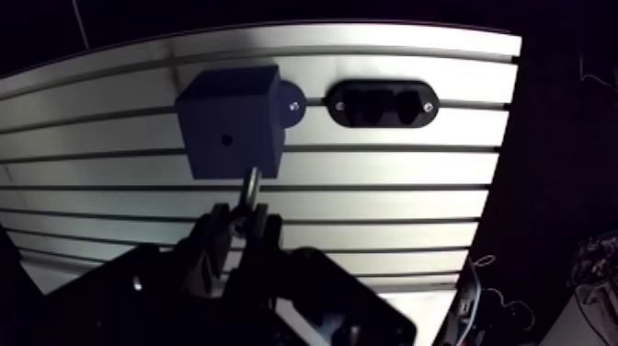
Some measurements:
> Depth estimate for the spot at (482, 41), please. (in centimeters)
It's 27 centimeters away.
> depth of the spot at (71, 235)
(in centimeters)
Maybe 47 centimeters.
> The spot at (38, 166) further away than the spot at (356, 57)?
Yes.
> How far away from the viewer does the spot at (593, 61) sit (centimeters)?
Its depth is about 109 centimeters.
